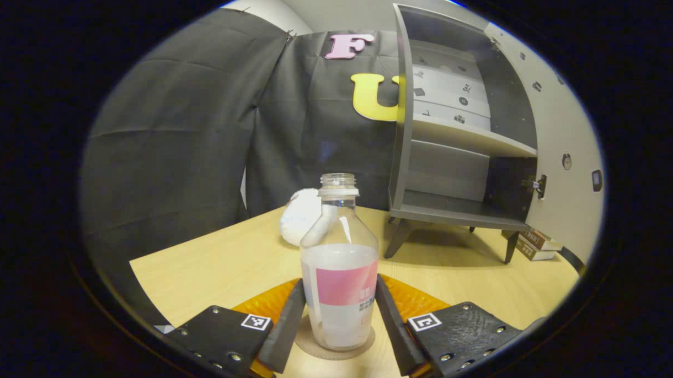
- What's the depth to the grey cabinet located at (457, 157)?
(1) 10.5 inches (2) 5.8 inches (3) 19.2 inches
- 3
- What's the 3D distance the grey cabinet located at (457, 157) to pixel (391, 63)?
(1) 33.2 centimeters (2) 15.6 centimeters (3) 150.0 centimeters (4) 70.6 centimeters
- 4
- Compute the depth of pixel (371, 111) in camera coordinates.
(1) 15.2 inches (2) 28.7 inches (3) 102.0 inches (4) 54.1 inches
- 2
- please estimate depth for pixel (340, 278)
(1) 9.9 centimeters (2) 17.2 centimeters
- 1
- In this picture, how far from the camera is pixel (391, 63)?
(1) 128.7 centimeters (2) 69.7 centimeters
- 2
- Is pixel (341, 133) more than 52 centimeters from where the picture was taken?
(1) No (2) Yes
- 2
